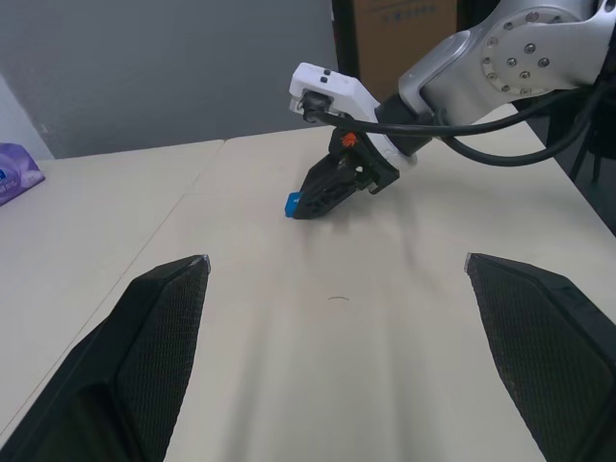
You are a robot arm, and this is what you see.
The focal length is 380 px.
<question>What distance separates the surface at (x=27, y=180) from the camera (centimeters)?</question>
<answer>Roughly 60.7 cm from the viewpoint.</answer>
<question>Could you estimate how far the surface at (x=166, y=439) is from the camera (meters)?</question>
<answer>Looks like 0.074 m.</answer>
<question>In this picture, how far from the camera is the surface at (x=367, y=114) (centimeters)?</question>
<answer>That's 27.6 cm.</answer>
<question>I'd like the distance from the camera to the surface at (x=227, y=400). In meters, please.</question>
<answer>About 0.220 m from the camera.</answer>
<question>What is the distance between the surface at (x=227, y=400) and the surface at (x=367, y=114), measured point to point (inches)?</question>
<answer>They're about 8.4 in apart.</answer>
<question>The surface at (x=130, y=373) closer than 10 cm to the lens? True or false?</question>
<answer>True</answer>
